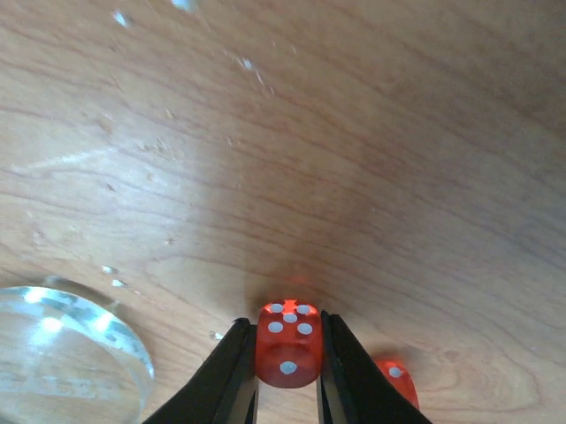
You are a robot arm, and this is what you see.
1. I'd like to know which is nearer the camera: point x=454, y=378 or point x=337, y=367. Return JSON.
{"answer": "point x=337, y=367"}
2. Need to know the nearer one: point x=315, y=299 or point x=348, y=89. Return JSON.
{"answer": "point x=348, y=89"}
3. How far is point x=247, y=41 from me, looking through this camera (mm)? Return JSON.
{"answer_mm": 69}
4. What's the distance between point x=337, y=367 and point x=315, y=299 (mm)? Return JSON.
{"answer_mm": 24}
